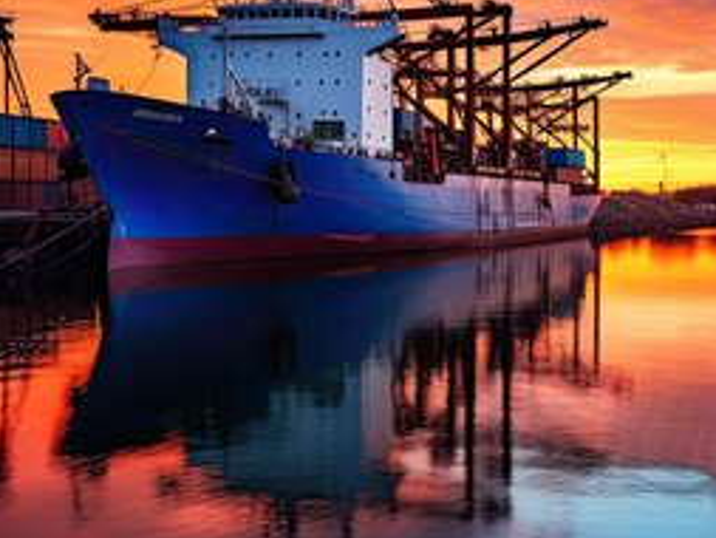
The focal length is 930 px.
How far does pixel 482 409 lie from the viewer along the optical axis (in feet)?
50.5

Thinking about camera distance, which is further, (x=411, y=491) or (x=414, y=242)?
(x=414, y=242)

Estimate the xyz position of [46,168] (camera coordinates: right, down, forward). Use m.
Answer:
(-19.58, -6.77, 66.20)

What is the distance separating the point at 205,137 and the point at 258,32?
474 inches

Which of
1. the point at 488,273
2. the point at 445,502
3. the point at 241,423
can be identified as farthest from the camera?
the point at 488,273

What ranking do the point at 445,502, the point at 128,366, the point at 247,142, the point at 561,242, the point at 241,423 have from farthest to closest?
the point at 561,242
the point at 247,142
the point at 128,366
the point at 241,423
the point at 445,502

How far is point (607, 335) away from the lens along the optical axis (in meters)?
23.9

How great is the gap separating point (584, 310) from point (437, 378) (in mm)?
12986

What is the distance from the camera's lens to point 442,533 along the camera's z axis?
9.47 m

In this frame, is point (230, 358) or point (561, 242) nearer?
point (230, 358)

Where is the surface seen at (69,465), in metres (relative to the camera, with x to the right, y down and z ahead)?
(-3.36, 2.34, 12.67)

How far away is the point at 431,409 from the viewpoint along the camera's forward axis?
610 inches

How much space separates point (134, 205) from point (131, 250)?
1648 mm

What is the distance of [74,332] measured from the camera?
24.7 meters

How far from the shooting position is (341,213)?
40587mm

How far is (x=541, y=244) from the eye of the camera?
7005 centimetres

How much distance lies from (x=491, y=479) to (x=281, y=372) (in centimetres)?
813

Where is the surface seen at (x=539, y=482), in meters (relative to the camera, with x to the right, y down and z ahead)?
(2.14, 2.51, 11.04)

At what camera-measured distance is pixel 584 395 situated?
16.2m

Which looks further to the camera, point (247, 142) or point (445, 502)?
point (247, 142)

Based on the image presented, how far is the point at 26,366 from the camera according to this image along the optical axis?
20.0 metres

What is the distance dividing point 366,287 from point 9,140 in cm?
3806

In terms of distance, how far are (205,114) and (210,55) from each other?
1144 cm
